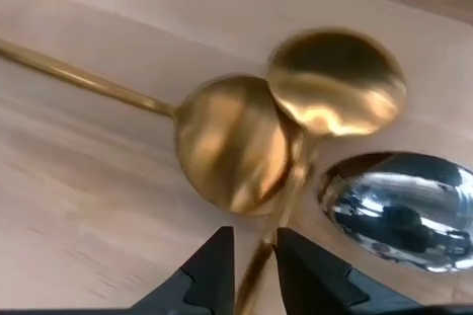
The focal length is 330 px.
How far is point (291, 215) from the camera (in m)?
0.125
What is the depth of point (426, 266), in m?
0.113
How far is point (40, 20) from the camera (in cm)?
15.4
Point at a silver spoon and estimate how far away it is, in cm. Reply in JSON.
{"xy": [418, 211], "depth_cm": 11.2}
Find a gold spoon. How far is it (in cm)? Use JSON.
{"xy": [232, 136], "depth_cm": 11.9}
